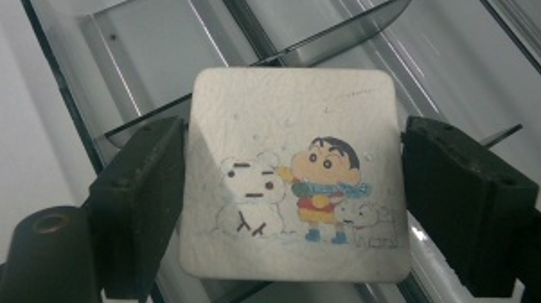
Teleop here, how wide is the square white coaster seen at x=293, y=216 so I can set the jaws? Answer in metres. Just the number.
0.052
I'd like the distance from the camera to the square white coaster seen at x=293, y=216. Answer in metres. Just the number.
0.091
